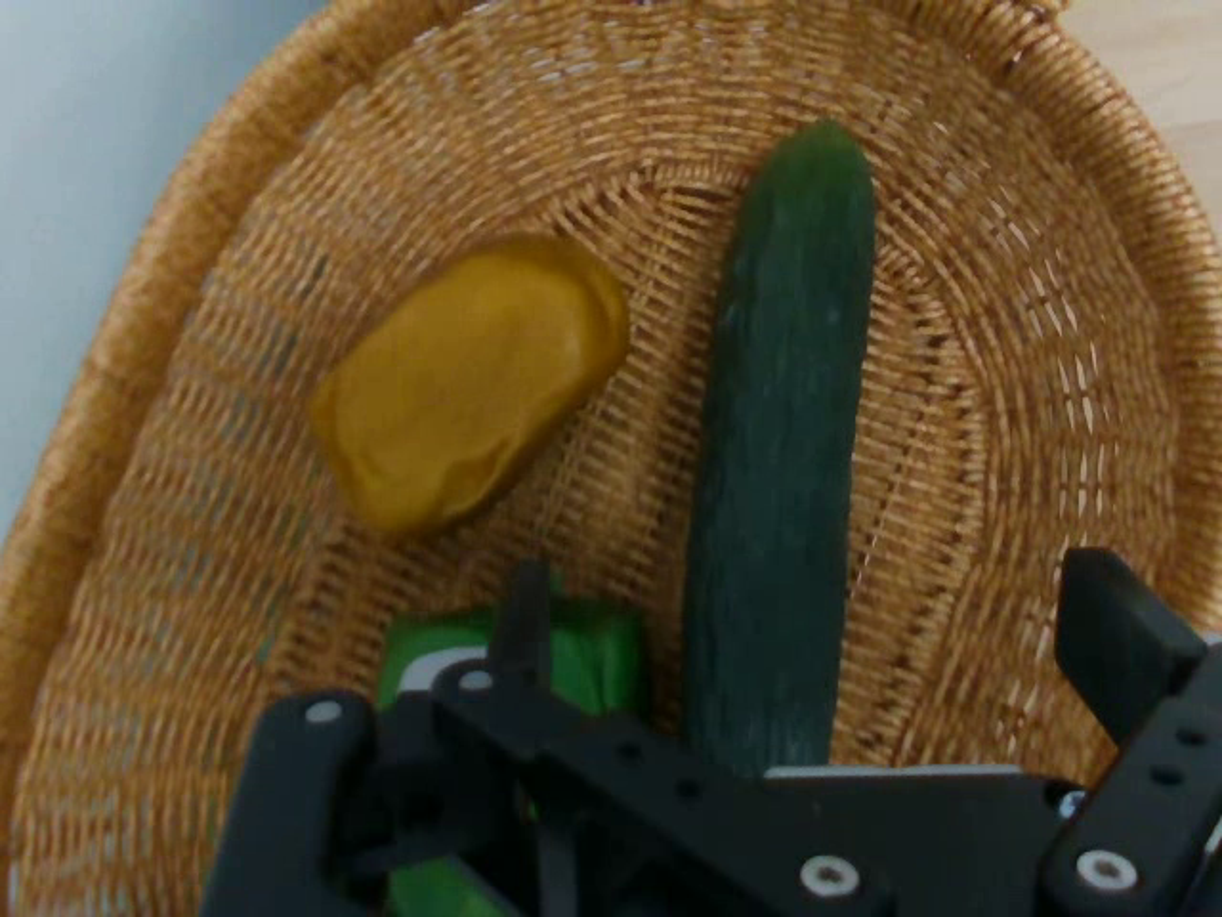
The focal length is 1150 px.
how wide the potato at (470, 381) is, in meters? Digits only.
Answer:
0.051
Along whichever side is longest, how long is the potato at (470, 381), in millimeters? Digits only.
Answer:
91
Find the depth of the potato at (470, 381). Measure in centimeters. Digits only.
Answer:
28.9
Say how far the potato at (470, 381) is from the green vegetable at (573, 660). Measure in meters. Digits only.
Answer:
0.075
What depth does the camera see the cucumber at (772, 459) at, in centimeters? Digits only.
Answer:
27.9
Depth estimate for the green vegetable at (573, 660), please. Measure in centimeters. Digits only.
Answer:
26.7
